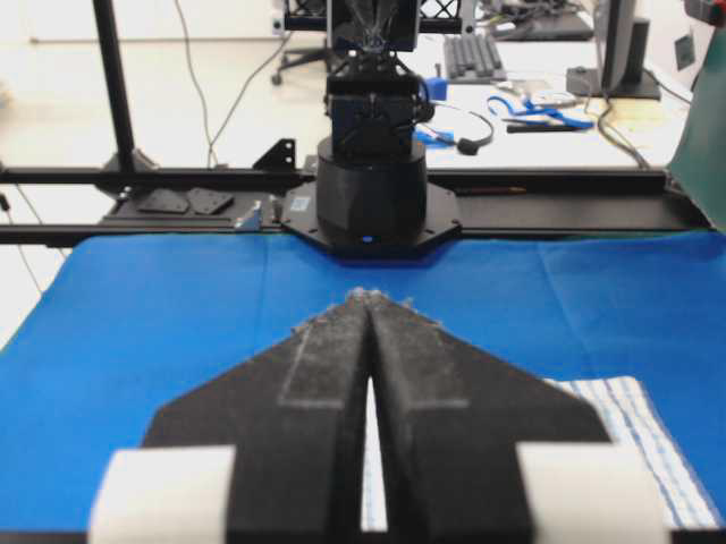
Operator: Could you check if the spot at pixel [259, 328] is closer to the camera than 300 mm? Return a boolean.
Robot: false
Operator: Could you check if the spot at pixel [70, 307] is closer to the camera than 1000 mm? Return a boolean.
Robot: true
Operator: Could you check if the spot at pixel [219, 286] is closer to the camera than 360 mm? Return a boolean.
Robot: false
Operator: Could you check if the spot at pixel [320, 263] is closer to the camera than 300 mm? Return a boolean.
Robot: false
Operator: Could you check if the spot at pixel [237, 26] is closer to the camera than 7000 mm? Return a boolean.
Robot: true
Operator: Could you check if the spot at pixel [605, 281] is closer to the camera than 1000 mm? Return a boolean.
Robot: true
